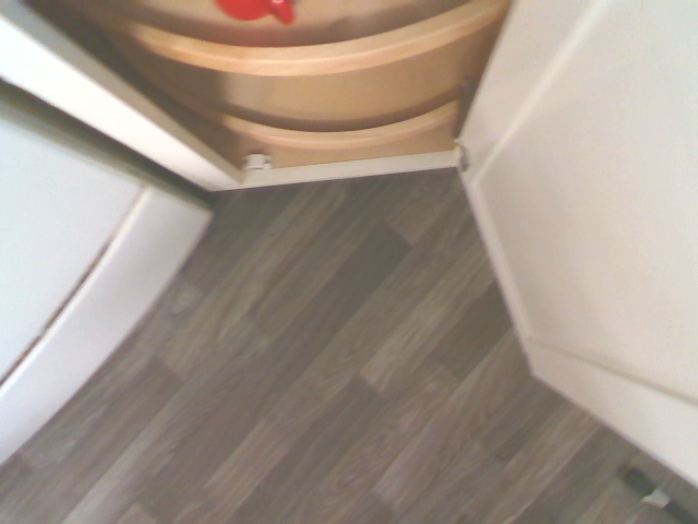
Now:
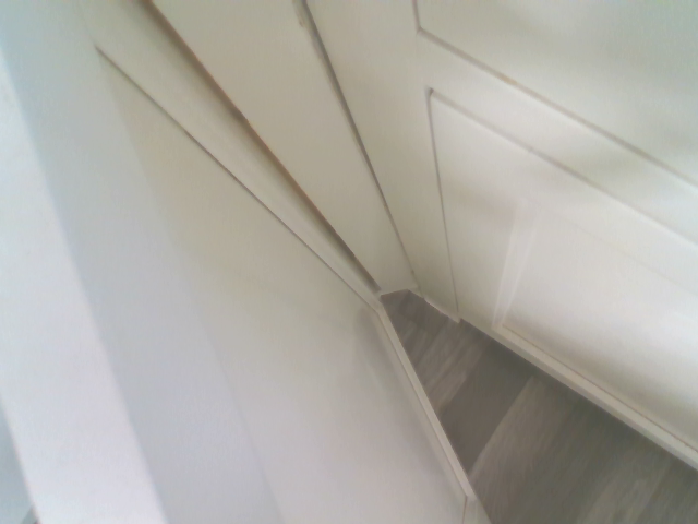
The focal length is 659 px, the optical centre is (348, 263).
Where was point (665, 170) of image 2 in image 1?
out of view
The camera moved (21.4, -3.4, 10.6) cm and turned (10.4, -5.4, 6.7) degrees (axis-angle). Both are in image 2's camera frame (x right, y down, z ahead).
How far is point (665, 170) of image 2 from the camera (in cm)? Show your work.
In image 1: out of view, so can't triangulate
Depth by eye ≈ 20.3 cm
